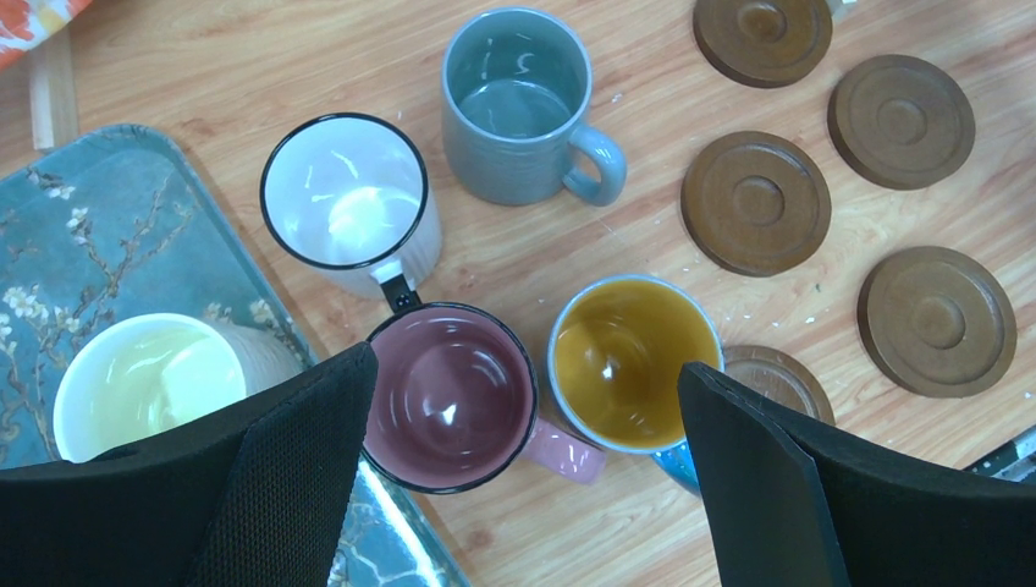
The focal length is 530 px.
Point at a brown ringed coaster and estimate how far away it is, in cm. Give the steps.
Position in the image: (933, 311)
Opposite edges: (937, 247), (937, 396)
Span in the image = 396 − 247 = 149 px
Real span ≈ 10.9 cm
Distance from the camera = focal length × real span ÷ span in the image = 530 × 10.9 ÷ 149 = 38.8 cm
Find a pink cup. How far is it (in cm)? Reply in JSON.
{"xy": [455, 422], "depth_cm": 34.5}
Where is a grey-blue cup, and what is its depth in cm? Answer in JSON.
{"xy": [516, 61], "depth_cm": 36.6}
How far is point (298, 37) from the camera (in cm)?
40.1
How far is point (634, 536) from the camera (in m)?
0.34
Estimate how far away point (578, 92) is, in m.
0.34
